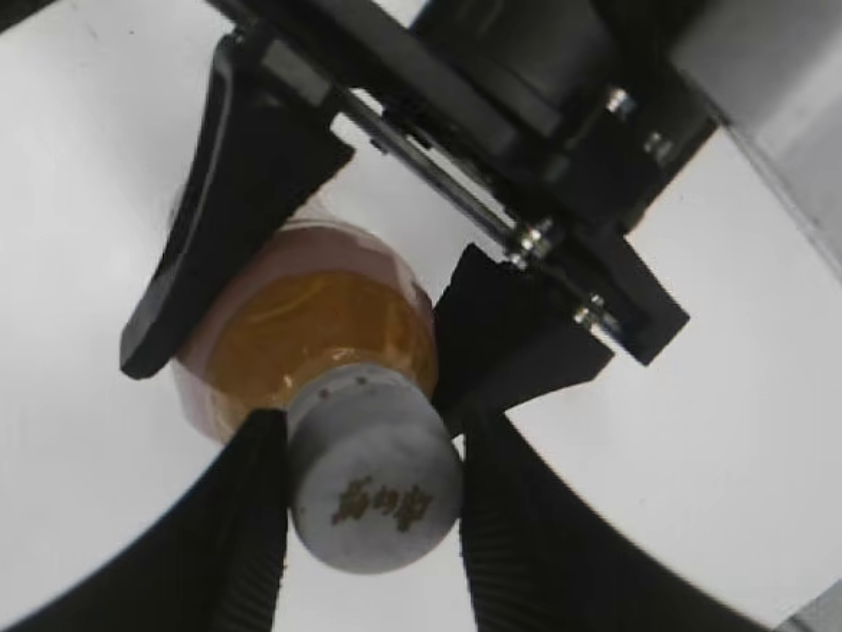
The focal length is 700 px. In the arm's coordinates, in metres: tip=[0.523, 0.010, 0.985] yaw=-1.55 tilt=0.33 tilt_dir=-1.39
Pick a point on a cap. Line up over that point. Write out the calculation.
Cap: at (374, 482)
Where the gripper would land: (378, 467)
Offset right in the picture ≈ -0.005 m
Offset up in the picture ≈ 0.005 m, ignoring height (the point only appears below the landing spot because of the viewpoint)
Picture right, in the arm's axes = (cos(yaw), sin(yaw)) = (cos(-1.55), sin(-1.55)) = (0.021, -1.000)
Picture up, in the arm's axes = (-sin(yaw), cos(yaw)) = (1.000, 0.021)
Move = offset right × picture right + offset up × picture up = -0.005 × (0.021, -1.000) + 0.005 × (1.000, 0.021) = (0.005, 0.005) m
Target = tip + move = (0.523, 0.010) + (0.005, 0.005) = (0.528, 0.015) m
Length of the move = √(0.005² + 0.005²) = 0.007 m
Lined up before moving (within 0.02 m)? 0.007 < 0.02, so yes
